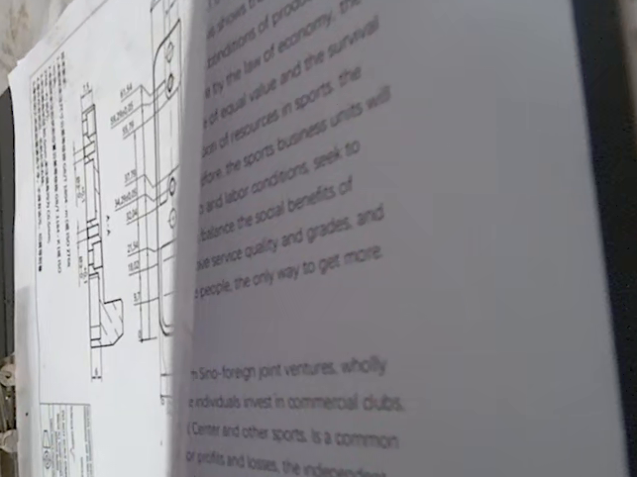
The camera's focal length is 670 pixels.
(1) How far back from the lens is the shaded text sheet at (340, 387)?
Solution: 13.0 cm.
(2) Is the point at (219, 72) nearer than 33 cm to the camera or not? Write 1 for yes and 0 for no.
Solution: 1
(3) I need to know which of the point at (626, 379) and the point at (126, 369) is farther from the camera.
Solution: The point at (126, 369).
